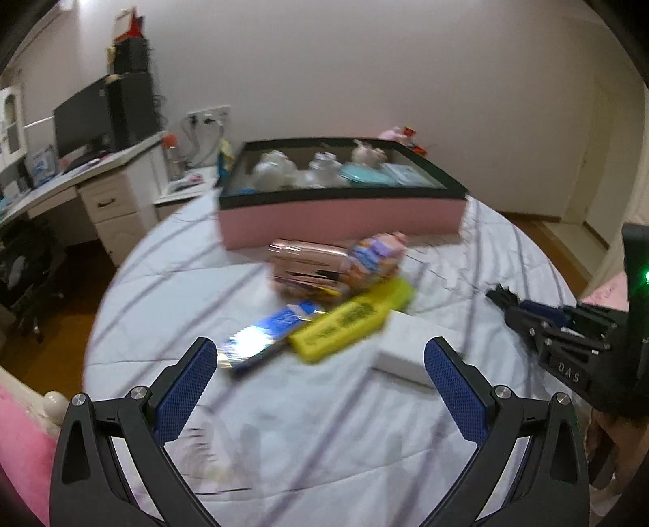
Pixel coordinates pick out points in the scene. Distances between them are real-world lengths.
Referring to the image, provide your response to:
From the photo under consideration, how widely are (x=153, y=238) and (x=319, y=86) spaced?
1.232m

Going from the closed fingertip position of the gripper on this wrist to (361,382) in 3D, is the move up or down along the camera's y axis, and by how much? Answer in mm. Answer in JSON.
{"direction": "down", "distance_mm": 36}

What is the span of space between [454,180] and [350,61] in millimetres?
1208

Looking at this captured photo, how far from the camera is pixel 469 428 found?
6.0 centimetres

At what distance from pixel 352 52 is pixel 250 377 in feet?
4.759

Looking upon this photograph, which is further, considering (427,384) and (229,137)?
(229,137)

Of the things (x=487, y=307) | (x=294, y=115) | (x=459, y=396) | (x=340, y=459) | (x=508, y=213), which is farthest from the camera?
(x=508, y=213)

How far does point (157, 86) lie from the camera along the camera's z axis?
865mm

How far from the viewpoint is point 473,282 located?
20.7 centimetres

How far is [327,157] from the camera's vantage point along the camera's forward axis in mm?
295

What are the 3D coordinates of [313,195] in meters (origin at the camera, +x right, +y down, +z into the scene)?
(-0.004, -0.065, 0.224)

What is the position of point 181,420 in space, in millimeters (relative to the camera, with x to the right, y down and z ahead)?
(-49, 55, 67)

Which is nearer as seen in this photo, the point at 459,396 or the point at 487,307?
the point at 459,396

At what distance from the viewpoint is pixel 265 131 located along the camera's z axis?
3.903ft

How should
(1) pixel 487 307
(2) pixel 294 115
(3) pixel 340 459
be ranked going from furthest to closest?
(2) pixel 294 115 > (1) pixel 487 307 > (3) pixel 340 459

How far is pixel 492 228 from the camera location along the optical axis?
281 millimetres

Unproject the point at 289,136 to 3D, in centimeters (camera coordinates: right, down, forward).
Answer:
(-15.6, -71.0, 123.0)

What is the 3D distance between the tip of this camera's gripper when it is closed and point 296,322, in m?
0.035

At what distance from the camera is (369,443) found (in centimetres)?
11.1

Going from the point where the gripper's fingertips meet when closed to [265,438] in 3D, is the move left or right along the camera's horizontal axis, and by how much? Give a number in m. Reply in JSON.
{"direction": "left", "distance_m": 0.029}

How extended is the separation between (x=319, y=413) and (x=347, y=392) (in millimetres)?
22

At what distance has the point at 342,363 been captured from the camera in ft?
0.499

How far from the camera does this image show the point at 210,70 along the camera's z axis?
2.934 ft

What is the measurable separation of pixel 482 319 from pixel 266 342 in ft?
0.567

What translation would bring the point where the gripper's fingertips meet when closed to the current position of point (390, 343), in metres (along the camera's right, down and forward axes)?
(0.044, 0.012, 0.012)

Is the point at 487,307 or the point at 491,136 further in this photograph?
the point at 491,136

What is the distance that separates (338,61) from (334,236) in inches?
49.74
